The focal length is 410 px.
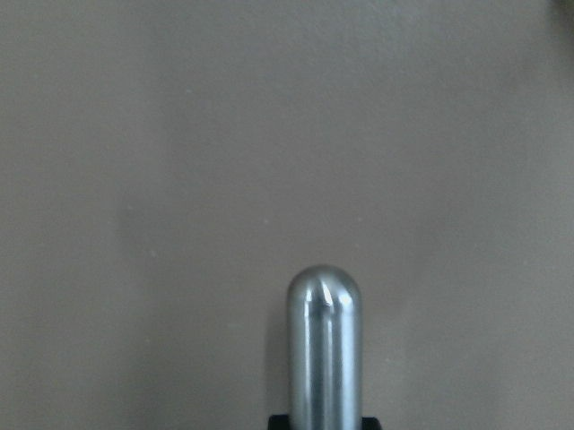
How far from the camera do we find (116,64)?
16.8 centimetres

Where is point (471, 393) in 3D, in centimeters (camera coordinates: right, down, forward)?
(7.9, 7.8, 17.8)

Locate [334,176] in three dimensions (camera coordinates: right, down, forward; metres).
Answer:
(0.019, -0.015, 0.170)

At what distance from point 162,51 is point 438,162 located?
12.0 cm

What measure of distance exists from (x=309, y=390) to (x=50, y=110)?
0.15 metres

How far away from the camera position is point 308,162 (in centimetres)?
17.0

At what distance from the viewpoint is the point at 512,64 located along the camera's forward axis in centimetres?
16.3

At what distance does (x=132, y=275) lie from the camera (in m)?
0.18

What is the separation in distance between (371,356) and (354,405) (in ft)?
0.13

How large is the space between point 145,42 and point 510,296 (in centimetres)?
18.2

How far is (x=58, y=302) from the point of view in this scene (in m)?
0.18

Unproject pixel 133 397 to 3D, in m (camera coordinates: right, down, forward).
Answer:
(-0.069, 0.082, 0.184)

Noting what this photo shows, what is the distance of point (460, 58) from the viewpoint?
0.536 ft

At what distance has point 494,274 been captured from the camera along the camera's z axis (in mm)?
172

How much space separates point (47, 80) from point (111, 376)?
0.13 m

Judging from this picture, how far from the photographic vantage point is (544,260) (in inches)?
6.74

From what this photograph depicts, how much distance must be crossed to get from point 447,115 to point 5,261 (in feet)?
0.64

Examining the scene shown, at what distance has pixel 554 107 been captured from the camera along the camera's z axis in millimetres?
164
